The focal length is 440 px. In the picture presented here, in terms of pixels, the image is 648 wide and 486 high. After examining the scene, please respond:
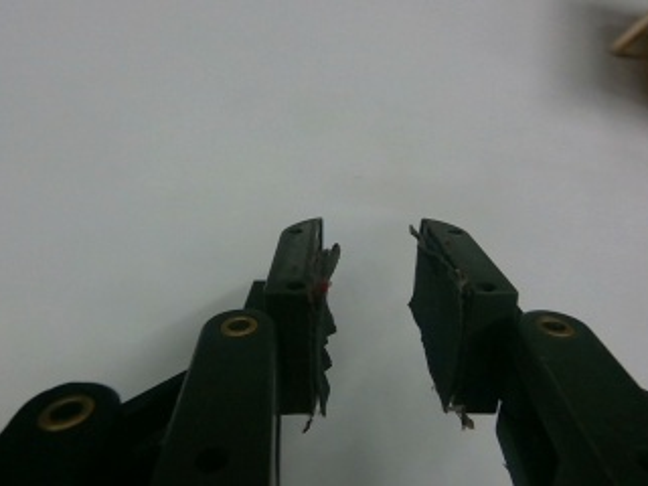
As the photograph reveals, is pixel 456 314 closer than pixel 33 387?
Yes

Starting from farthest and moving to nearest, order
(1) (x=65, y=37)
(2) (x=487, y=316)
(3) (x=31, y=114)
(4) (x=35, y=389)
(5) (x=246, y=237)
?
(1) (x=65, y=37)
(3) (x=31, y=114)
(5) (x=246, y=237)
(4) (x=35, y=389)
(2) (x=487, y=316)

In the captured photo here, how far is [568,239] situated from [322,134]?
0.112 metres

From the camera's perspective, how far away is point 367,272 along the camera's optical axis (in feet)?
0.527

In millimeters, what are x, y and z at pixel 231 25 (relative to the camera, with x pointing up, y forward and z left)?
(116, 234, 49)

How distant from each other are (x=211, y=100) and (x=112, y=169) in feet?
0.183

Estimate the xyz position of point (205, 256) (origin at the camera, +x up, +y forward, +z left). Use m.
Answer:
(-0.005, 0.157, 0.042)

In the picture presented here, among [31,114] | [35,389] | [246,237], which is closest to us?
[35,389]

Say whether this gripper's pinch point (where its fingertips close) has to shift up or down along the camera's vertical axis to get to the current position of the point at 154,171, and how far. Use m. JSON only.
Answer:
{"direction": "up", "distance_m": 0.035}

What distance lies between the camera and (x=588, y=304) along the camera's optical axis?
0.161m

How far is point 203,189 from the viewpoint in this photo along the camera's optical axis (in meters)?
0.174

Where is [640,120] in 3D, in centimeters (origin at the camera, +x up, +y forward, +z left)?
(6.4, 22.5, -16.5)

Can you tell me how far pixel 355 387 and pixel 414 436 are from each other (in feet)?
0.073

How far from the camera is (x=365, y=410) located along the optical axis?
0.438 feet

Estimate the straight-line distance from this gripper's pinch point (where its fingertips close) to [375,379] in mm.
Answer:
46

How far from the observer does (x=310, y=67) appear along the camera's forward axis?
22.0cm

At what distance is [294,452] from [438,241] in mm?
75

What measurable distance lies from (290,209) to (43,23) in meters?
0.169

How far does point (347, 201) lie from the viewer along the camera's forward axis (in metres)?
0.178

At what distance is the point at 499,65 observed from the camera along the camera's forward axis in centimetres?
23.6

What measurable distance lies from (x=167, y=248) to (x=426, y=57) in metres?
0.169

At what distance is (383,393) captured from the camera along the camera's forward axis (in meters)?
0.137

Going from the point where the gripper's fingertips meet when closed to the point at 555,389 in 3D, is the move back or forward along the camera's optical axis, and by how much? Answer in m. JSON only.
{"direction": "back", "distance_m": 0.053}

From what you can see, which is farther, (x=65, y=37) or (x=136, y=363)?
(x=65, y=37)

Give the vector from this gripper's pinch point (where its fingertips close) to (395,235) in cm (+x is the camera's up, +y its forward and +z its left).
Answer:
(0.9, 5.9, -1.6)

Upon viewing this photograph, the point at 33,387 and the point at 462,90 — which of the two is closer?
the point at 33,387

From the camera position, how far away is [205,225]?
0.164 meters
